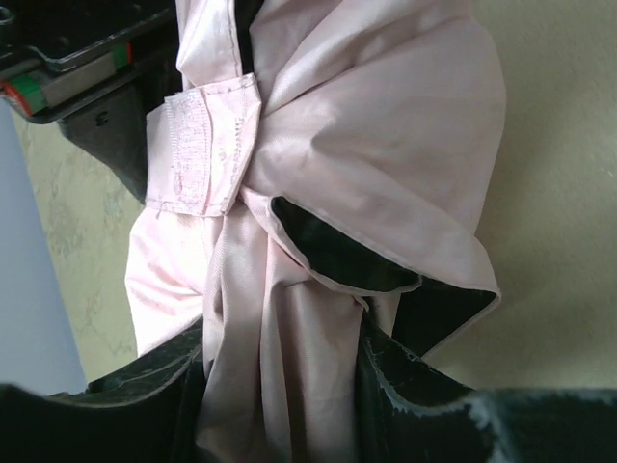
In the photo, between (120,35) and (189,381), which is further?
(120,35)

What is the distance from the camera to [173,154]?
0.120 meters

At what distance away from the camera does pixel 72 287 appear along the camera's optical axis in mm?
542

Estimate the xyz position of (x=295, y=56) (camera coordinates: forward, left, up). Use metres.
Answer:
(0.101, 0.003, 0.042)

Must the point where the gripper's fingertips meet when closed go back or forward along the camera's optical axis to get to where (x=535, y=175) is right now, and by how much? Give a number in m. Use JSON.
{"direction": "forward", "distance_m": 0.023}

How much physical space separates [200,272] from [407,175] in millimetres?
68

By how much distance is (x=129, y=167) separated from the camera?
0.156m

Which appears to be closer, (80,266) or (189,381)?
(189,381)

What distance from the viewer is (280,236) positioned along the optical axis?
9.5cm

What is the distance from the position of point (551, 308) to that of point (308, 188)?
0.133 meters

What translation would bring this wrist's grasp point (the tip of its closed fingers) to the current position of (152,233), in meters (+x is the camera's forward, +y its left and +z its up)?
(0.004, 0.051, 0.024)

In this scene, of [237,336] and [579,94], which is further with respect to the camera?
[579,94]

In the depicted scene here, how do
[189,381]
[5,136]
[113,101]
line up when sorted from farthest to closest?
[5,136]
[113,101]
[189,381]

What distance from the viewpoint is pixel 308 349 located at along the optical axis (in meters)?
0.089

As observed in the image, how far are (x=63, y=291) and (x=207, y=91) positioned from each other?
57.0 cm

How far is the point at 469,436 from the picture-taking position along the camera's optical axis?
1.19 inches

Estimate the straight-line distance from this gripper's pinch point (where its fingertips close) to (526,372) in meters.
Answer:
0.112

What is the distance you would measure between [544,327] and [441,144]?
0.109 metres

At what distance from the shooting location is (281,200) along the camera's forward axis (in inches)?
3.78

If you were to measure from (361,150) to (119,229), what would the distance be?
0.396 m

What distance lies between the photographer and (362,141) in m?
0.102

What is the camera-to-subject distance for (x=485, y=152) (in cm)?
12.2

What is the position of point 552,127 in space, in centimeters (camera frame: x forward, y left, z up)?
(16.6, -9.9, 4.2)

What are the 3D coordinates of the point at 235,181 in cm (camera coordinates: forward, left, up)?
(10.1, 1.8, 1.2)

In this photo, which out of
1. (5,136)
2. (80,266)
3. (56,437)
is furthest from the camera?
(5,136)

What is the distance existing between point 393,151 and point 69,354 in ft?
1.949

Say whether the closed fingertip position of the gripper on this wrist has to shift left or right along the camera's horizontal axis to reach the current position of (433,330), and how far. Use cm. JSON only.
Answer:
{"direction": "right", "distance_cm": 4.9}
